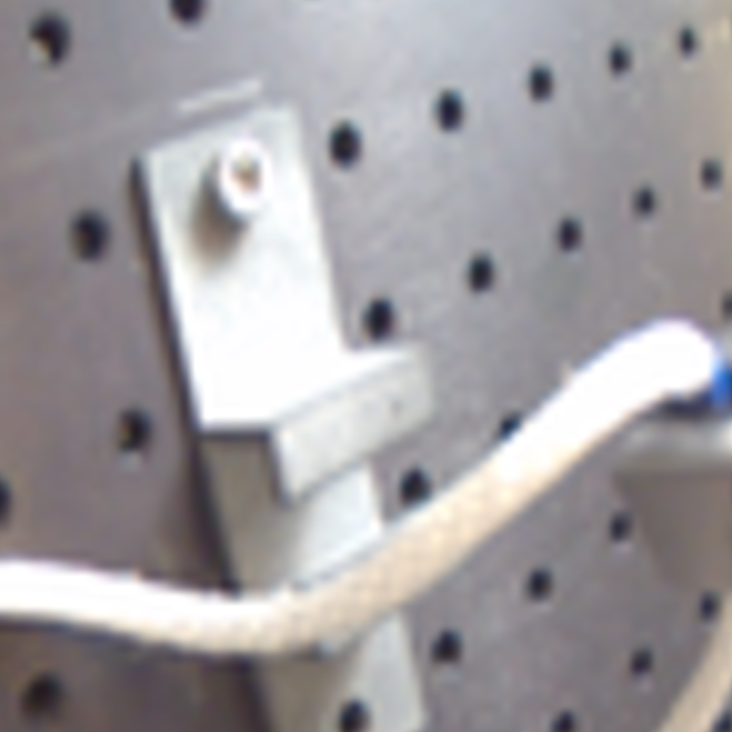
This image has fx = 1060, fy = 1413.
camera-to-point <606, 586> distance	22.0 cm.
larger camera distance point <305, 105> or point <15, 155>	Point <305, 105>.
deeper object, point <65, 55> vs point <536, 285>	Point <536, 285>.
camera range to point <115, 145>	16.4 cm.
